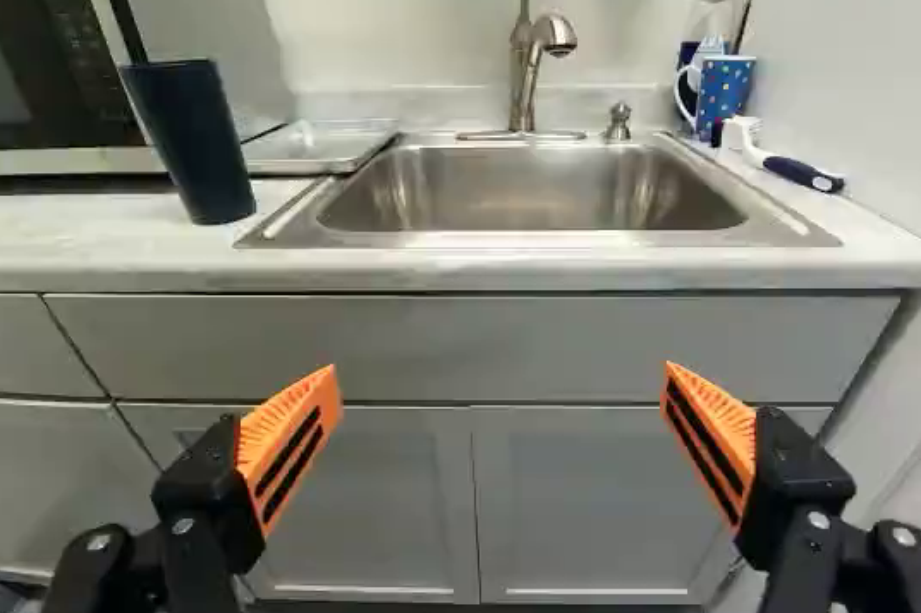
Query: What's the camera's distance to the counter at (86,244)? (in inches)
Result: 17.7 inches
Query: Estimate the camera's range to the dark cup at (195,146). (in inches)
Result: 17.2 inches
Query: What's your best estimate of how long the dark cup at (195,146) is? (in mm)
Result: 169 millimetres
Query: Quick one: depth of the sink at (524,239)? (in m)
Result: 0.436 metres
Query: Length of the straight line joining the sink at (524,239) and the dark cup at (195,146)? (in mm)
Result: 368 millimetres
